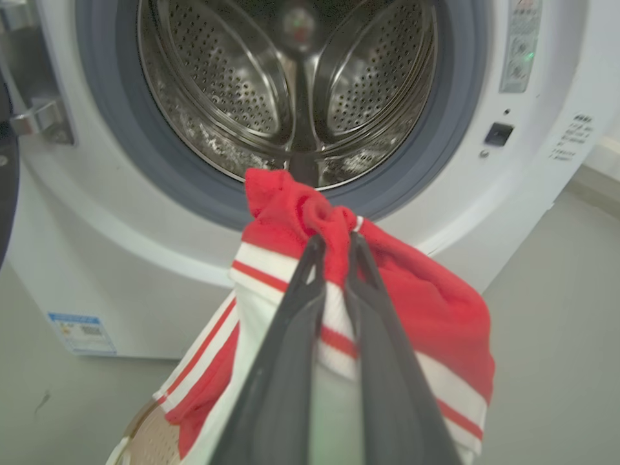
Q1. Calculate the distance from the cream basket at column 151, row 443 to pixel column 523, row 147. Answer in millimeters.
A1. That's roughly 538 mm.

Q2. Which is the far one, pixel column 0, row 342 or pixel column 462, row 254?
A2. It would be pixel column 0, row 342.

Q3. please estimate depth for pixel column 523, row 147
Answer in millimeters.
A3. 299 mm or so.

Q4. Could you estimate how far the washing machine at column 124, row 212 is from the camera? Answer in millimeters.
A4. Roughly 367 mm from the viewpoint.

Q5. I'm wondering how far the washing machine at column 124, row 212 is from pixel column 0, row 342. Answer in millimeters.
A5. The distance is about 432 mm.

Q6. the depth at the cream basket at column 151, row 443? Answer in millimeters.
A6. Somewhere near 396 mm.

Q7. Looking from the camera, how much further away is pixel column 605, row 106 than pixel column 356, row 248? Answer in millimeters.
A7. Pixel column 605, row 106 sits 155 mm further back.

Q8. For this image, is pixel column 55, row 308 less than 300 mm away from the camera?
A8. no

